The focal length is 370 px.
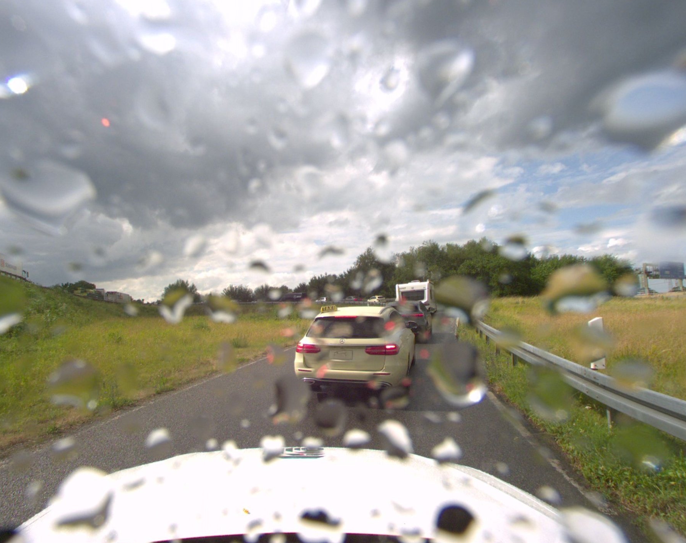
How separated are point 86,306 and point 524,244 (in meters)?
71.4

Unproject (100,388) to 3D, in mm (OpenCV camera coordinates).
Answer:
(-5201, 2445, 7129)

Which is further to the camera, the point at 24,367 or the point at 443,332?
the point at 443,332

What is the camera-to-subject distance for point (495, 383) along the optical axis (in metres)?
6.83

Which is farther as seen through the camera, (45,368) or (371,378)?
(45,368)

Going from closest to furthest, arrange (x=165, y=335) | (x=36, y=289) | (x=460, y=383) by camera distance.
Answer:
(x=460, y=383) → (x=165, y=335) → (x=36, y=289)

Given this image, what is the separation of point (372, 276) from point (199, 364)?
67505mm

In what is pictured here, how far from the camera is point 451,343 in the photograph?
43.9 feet

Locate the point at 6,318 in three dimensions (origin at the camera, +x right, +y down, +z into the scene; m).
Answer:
(-13.22, 1.74, 12.79)

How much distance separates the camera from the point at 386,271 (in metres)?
79.9

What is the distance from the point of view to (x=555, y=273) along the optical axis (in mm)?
67059

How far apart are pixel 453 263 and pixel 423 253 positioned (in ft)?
23.3

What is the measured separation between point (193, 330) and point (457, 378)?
1757cm

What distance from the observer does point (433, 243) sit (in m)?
74.5

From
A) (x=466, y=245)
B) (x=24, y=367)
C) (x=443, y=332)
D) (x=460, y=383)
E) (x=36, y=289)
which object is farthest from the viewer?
(x=466, y=245)

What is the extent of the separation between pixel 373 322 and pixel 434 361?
4.43 meters

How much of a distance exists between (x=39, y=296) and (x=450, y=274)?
199 feet

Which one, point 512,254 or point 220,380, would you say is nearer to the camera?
point 220,380

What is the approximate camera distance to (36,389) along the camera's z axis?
6.84m

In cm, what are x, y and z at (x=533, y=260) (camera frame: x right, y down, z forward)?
(3783, -173, 8294)

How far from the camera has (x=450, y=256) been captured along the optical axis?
74708 mm

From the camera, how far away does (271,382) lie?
23.4 ft

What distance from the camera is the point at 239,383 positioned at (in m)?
7.06
